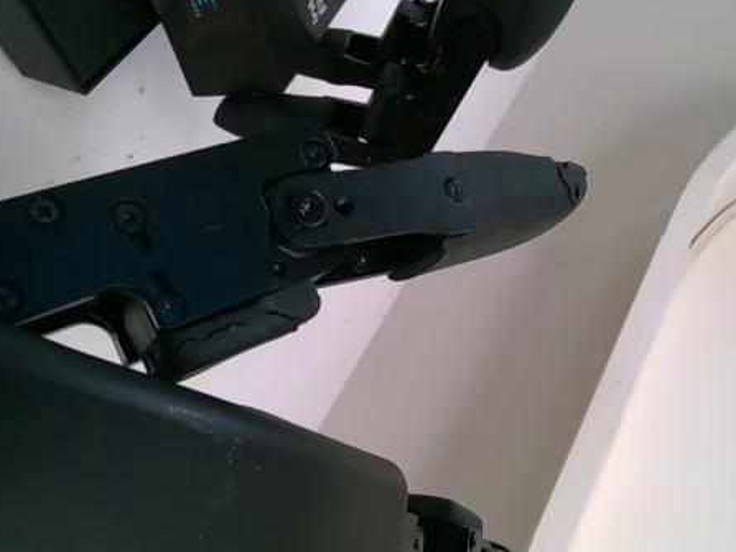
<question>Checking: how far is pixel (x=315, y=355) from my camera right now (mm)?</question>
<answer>609</answer>
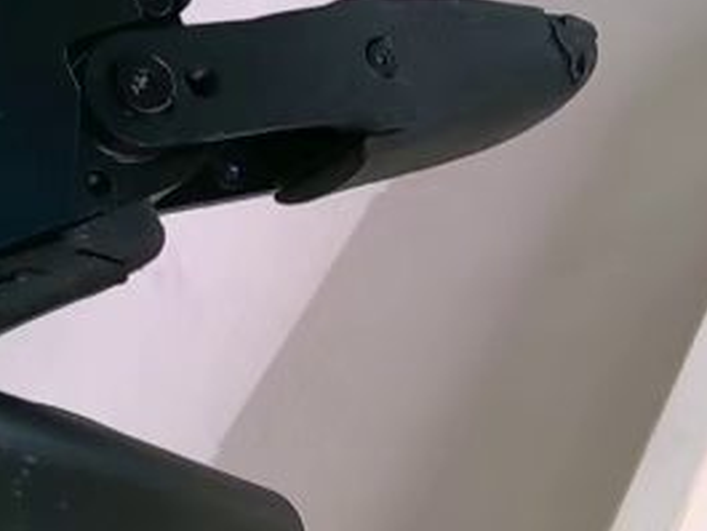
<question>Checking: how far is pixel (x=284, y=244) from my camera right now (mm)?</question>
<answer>647</answer>
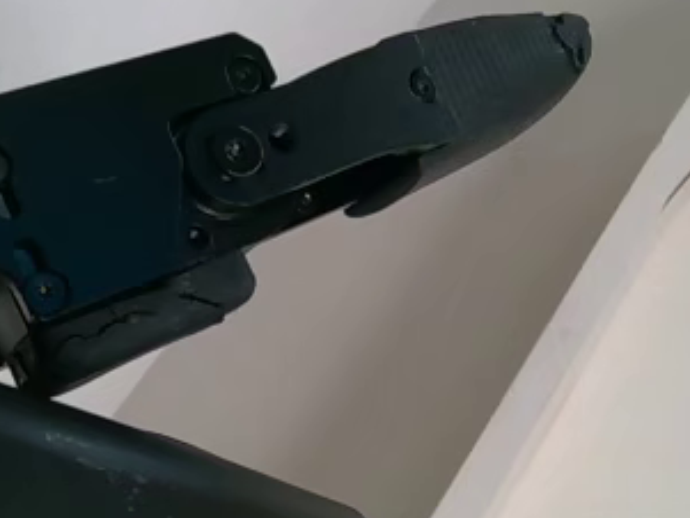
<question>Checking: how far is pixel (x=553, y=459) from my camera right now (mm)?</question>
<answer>852</answer>
